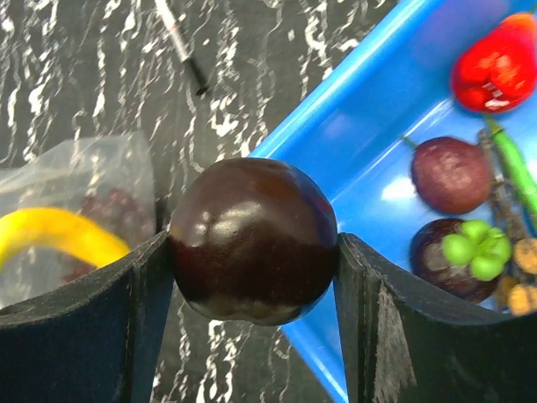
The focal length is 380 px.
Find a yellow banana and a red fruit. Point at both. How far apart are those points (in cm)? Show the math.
Yellow banana: pixel (47, 227), depth ≈ 31.0 cm
Red fruit: pixel (497, 70), depth ≈ 25.8 cm
Gap in the image plane ≈ 35.6 cm
Depth gap = 31.0 − 25.8 = 5.2 cm
Distance = √(gap in the image plane² + depth gap²) = √(35.6² + 5.2²) = 36.0 cm
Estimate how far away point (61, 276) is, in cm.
34.3
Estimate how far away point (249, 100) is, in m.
0.399
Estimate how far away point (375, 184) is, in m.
0.339
